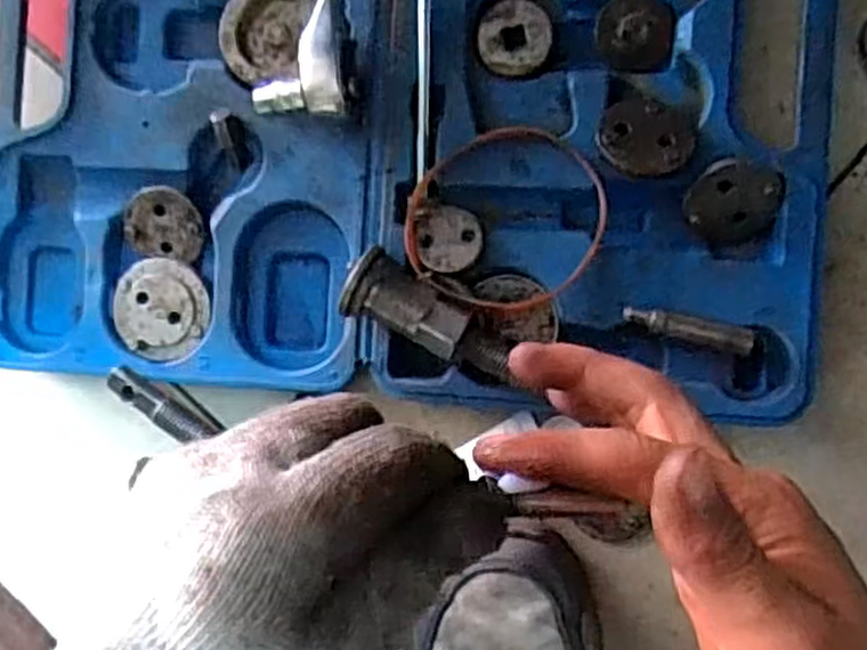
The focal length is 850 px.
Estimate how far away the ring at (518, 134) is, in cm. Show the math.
Endpoints: (404, 218), (608, 217)
Physical size ≈ 9.1 cm
Size in the image = √((608 − 404)² + (218 − 217)²) = 204 px
Distance = focal length × physical size / size in the image = 850 × 9.1 / 204 = 37.9 cm
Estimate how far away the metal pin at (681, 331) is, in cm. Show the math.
Endpoints: (622, 311), (754, 345)
Physical size ≈ 5.8 cm
Size in the image = √((754 − 622)² + (345 − 311)²) = 136 px
Distance = focal length × physical size / size in the image = 850 × 5.8 / 136 = 36.2 cm
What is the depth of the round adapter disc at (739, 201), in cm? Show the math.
Endpoints: (682, 201), (782, 200)
Physical size ≈ 4.3 cm
Size in the image = √((782 − 682)² + (201 − 200)²) = 100 px
Distance = focal length × physical size / size in the image = 850 × 4.3 / 100 = 36.5 cm
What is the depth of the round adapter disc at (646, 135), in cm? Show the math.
Endpoints: (596, 138), (696, 138)
Physical size ≈ 4.4 cm
Size in the image = 696 − 596 = 100 px
Distance = focal length × physical size / size in the image = 850 × 4.4 / 100 = 37.4 cm
